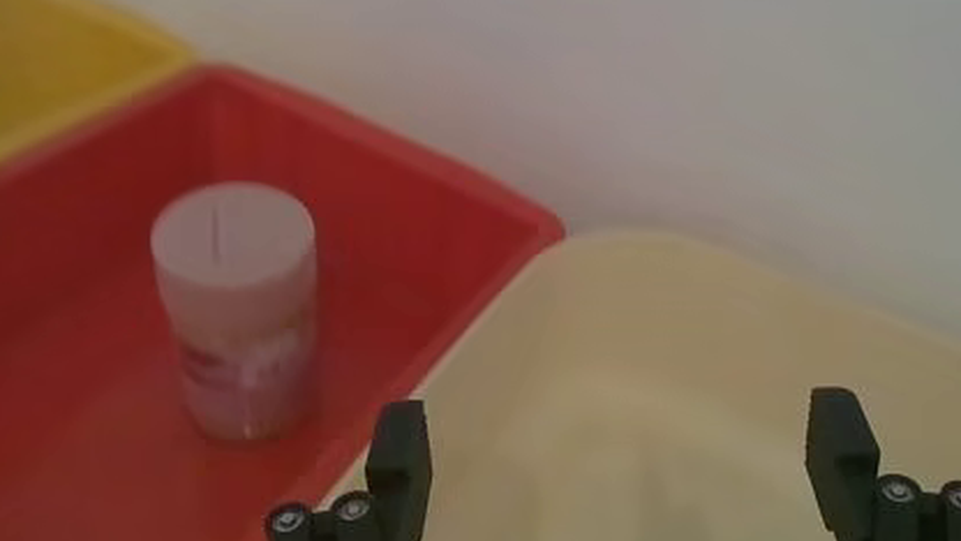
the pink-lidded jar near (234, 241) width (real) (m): 0.04
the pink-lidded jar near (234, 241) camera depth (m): 0.29
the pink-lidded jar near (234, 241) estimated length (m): 0.09
